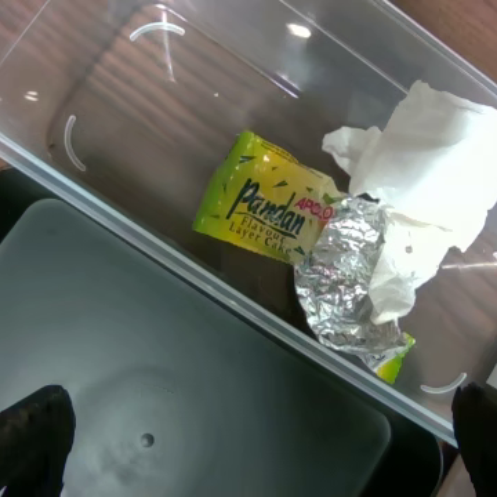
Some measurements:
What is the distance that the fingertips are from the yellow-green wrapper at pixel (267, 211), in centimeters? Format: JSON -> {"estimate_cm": 14.6}
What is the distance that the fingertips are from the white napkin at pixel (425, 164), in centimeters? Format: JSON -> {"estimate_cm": 14.8}
